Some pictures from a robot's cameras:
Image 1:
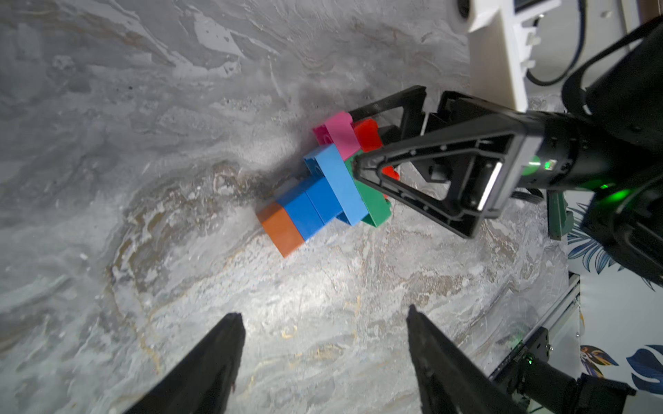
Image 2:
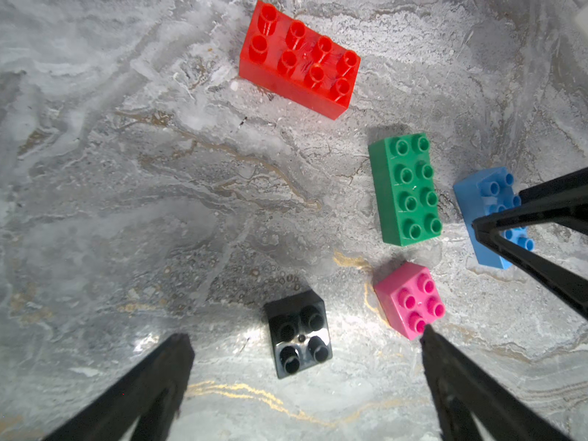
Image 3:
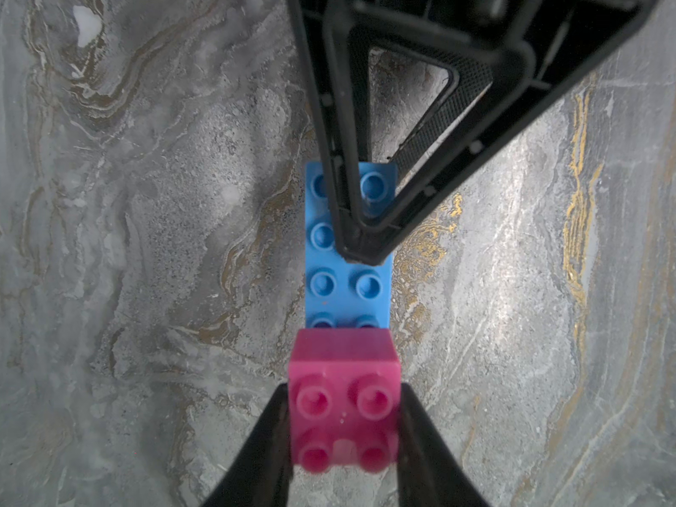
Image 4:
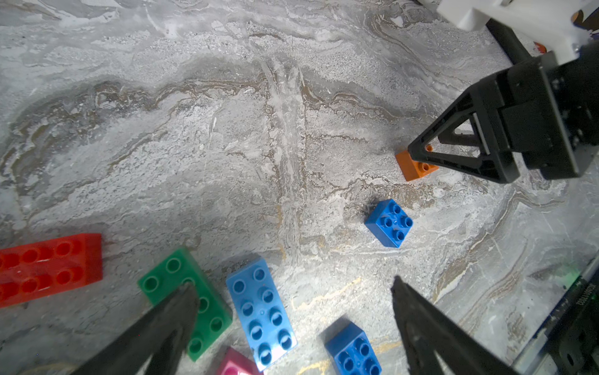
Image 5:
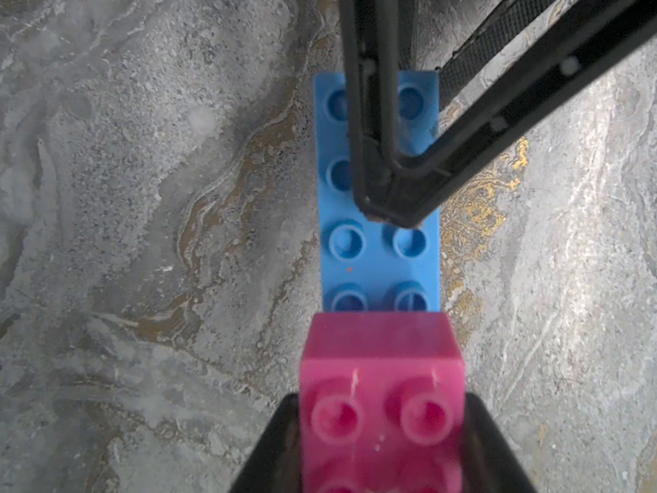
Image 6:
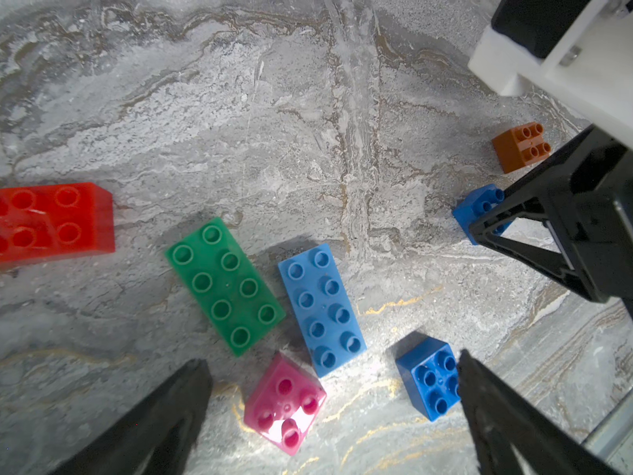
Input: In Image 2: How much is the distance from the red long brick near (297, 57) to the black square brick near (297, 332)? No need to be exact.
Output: 14 centimeters.
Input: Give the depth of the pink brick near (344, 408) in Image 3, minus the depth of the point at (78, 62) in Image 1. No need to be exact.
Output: -5 centimeters.
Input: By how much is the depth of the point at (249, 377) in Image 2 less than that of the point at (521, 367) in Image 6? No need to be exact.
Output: 5 centimeters.
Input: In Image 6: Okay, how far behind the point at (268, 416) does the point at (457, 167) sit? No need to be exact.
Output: 7 centimeters.
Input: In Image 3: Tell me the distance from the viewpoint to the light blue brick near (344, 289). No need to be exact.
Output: 10 centimeters.
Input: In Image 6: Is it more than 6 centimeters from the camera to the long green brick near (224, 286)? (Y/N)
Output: Y.
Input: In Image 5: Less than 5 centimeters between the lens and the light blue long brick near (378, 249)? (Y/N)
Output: N.
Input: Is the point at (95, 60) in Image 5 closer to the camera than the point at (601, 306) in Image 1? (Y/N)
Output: Y.
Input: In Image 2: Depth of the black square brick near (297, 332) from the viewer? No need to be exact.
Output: 13 centimeters.
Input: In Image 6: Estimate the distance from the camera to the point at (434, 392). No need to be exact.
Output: 16 centimeters.
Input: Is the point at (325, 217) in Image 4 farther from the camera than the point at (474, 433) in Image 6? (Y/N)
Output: Y.
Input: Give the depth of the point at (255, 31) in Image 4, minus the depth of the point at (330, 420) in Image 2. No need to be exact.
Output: 7 centimeters.
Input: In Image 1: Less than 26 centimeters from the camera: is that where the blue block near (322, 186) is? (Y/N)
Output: Y.
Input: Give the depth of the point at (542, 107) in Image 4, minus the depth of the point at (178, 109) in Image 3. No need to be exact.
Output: -4 centimeters.
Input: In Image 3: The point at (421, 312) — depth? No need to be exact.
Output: 18 centimeters.
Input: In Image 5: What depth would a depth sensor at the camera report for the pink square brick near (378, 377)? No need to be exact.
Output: 8 centimeters.
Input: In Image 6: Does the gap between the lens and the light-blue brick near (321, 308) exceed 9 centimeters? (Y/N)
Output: Y.
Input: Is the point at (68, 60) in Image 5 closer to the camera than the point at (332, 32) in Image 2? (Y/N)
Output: N.
